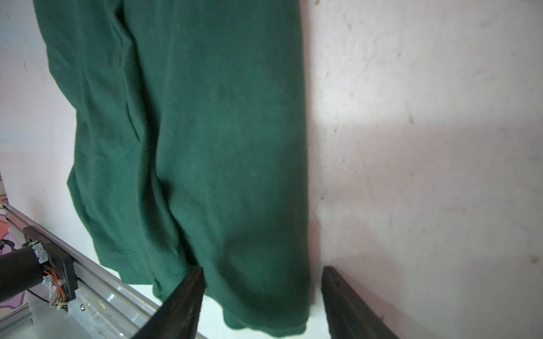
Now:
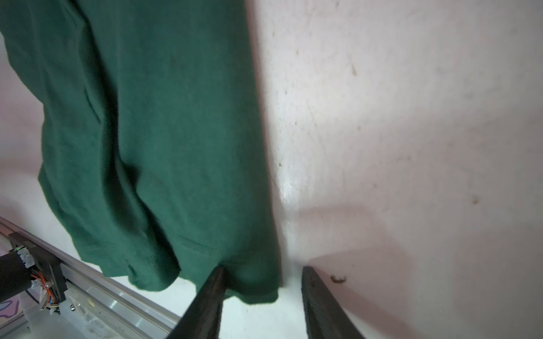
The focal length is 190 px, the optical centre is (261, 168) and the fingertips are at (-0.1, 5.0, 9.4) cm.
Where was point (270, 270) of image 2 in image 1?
[301, 303]
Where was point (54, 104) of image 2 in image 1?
[93, 115]
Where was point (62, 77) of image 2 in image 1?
[104, 90]
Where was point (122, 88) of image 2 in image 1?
[166, 109]
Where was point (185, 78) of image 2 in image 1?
[234, 107]
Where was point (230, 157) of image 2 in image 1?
[276, 191]
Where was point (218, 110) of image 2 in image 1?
[267, 145]
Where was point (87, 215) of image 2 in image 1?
[113, 222]
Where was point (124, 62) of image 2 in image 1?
[172, 87]
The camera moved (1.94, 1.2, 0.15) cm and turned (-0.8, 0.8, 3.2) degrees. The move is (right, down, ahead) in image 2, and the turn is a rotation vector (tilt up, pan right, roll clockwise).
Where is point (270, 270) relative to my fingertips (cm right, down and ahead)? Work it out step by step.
Match in image 1: (301, 303)
Lens distortion: small
With the camera's turn undone = (301, 303) rotated by (0.8, -0.8, -3.2) degrees = (305, 296)
Shift in x = 305 − 270 = 35 px
Pixels from centre = 305 − 261 = 44 px
Depth = (focal length × move right − pixels from centre × move ahead) ÷ shift = (190 × 1.94 − 44 × 0.15) ÷ 35 = (368.6 − 6.6) ÷ 35 = 362 ÷ 35 = 10.3 cm
Right of the camera ≈ 0.5 cm
Down from the camera ≈ 5.2 cm
From the fingertips = (right, down, depth) − fingertips = (0.5, 5.2, 10.3) − (-0.1, 5.0, 9.4) = (0.6, 0.2, 0.9) cm
Would closing now pinch that exact spot? maybe
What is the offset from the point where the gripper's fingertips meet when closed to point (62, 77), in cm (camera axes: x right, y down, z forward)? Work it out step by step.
Match in image 1: (104, 90)
Lens distortion: small
With the camera's turn undone = (104, 90) rotated by (0.8, -0.8, -3.2) degrees = (94, 95)
Shift in x = 94 − 62 = 32 px
Pixels from centre = 94 − 261 = -167 px
Depth = (focal length × move right − pixels from centre × move ahead) ÷ shift = (190 × 1.94 − (-167) × 0.15) ÷ 32 = (368.6 − (-25.05)) ÷ 32 = 393.65 ÷ 32 = 12.3 cm
Right of the camera ≈ -12.8 cm
Down from the camera ≈ -5.6 cm
From the fingertips = (right, down, depth) − fingertips = (-12.8, -5.6, 12.3) − (-0.1, 5.0, 9.4) = (-12.7, -10.6, 2.9) cm
Would closing now pinch that exact spot? no
